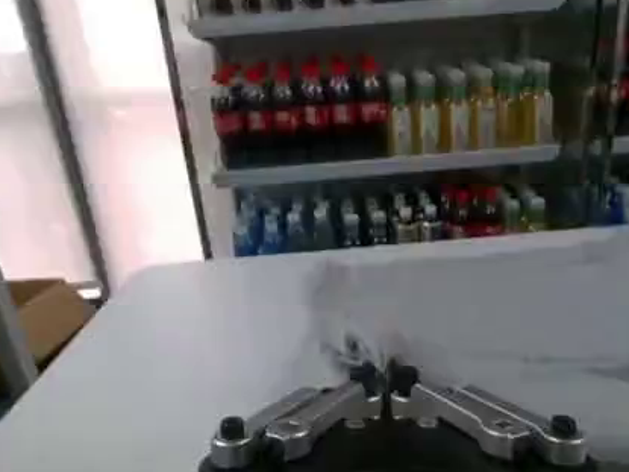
sensor-to-surface at 526,216 distance: 133 cm.
less depth (the grey cloth at 546,330 vs the surface at 535,18): The grey cloth at 546,330.
depth of the surface at 182,38: 117 cm.
the surface at 67,191 depth (from camera): 198 cm.
